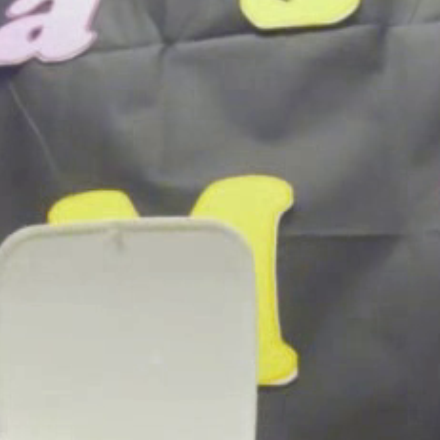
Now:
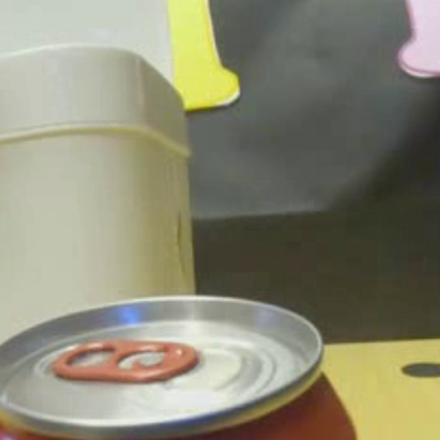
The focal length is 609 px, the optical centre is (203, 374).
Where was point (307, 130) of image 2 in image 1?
[365, 424]
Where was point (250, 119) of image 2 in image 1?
[307, 407]
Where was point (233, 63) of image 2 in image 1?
[294, 338]
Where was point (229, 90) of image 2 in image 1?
[288, 369]
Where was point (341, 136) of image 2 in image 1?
[398, 430]
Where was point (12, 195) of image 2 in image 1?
out of view
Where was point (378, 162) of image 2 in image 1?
out of view
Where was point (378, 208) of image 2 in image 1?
out of view
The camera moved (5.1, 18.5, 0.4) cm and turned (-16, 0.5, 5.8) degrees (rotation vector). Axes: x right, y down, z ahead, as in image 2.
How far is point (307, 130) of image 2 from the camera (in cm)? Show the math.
In image 1: (365, 424)
Lens distortion: too large to triangulate
Estimated depth ≈ 67.7 cm
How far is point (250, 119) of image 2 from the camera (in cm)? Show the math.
In image 1: (307, 407)
Lens distortion: too large to triangulate
Estimated depth ≈ 69.3 cm
